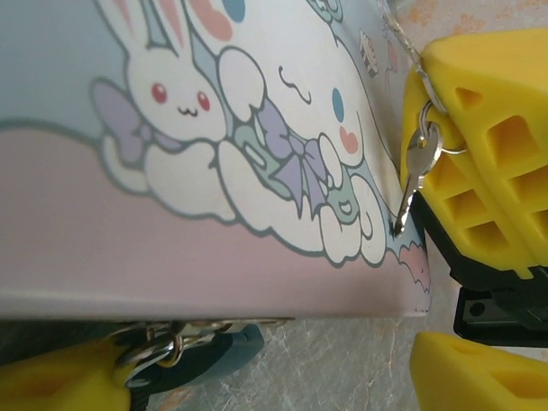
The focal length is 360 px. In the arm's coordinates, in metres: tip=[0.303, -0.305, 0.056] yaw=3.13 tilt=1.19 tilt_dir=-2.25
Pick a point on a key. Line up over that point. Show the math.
Key: pixel (414, 176)
Spot straight below the gripper: (168, 349)
Gap right in the picture ≈ 0.009 m
Gap up in the picture ≈ 0.043 m
Picture right, in the arm's axes = (cos(yaw), sin(yaw)) = (cos(3.13), sin(3.13)) = (-1.000, 0.012)
Picture up, in the arm's axes = (-sin(yaw), cos(yaw)) = (-0.012, -1.000)
Move = gap right * picture right + gap up * picture up = 0.009 * (-1.000, 0.012) + 0.043 * (-0.012, -1.000) = (-0.010, -0.043) m
Goal = tip + move = (0.303, -0.305) + (-0.010, -0.043) = (0.293, -0.348) m
Length of the move = sqrt((-0.010)^2 + (-0.043)^2) = 0.044 m
Lined up to begin with (within 0.02 m)? 0.044 >= 0.02, so no
